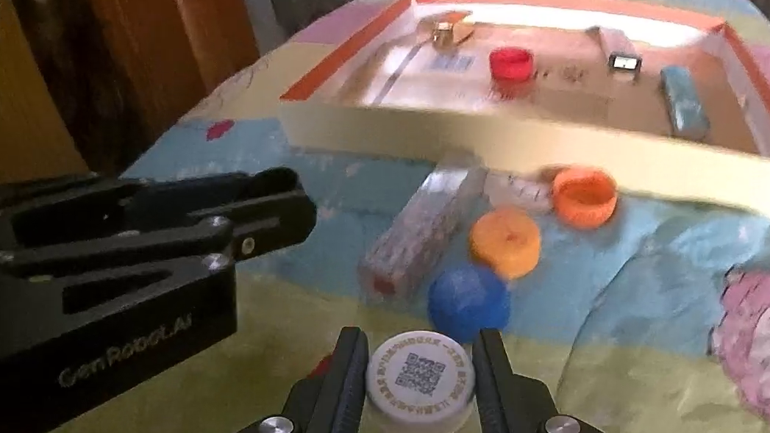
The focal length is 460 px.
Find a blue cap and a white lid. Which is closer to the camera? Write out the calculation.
Blue cap: at (466, 298), depth ≈ 16.0 cm
White lid: at (421, 375), depth ≈ 11.1 cm
Comparison: 11.1 < 16.0
Closer: white lid
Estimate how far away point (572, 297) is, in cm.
16.9
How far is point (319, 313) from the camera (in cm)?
17.9
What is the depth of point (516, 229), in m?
0.184
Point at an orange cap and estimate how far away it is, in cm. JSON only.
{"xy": [585, 195], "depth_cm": 20.0}
